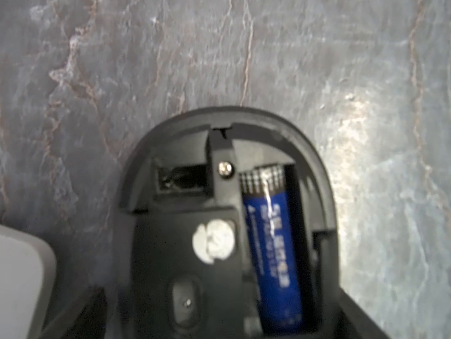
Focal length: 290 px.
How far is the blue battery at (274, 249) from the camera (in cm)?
8.3
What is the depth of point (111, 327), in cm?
10.0
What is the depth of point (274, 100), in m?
0.10
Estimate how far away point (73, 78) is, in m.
0.11
